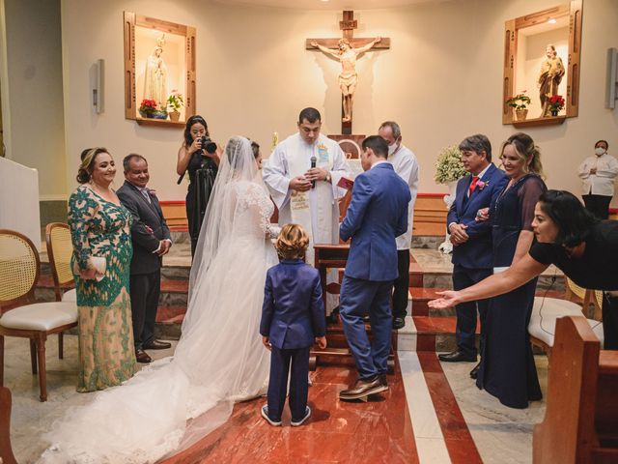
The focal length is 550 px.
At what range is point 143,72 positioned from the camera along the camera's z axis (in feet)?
25.5

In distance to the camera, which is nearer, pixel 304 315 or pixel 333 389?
pixel 304 315

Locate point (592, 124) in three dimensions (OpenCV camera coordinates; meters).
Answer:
(3.68, -1.40, 7.09)

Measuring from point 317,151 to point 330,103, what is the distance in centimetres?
424

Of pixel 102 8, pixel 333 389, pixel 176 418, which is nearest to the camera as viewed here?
pixel 176 418

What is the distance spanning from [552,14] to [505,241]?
5.15 meters

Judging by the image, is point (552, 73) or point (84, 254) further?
point (552, 73)

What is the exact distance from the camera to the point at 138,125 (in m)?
7.58

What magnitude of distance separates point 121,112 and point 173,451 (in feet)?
19.0

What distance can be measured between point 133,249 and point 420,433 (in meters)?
2.40

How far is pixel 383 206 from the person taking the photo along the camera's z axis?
3367mm

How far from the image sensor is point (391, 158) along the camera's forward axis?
4652 mm

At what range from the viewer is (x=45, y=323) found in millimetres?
3453

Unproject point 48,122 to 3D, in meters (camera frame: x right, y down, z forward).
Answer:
(-3.91, -1.65, 8.20)

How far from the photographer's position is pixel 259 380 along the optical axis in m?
3.47

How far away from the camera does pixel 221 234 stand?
3.66 metres

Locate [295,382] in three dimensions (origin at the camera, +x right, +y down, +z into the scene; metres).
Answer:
(-0.07, 0.83, 3.01)

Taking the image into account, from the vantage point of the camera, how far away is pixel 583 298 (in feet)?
13.2

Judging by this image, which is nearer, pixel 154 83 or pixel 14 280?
pixel 14 280

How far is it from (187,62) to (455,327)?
17.7 feet

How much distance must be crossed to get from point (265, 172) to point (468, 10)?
5140 millimetres

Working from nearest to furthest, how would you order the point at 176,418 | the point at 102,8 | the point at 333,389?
the point at 176,418
the point at 333,389
the point at 102,8

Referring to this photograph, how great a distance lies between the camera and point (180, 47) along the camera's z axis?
8.07 meters
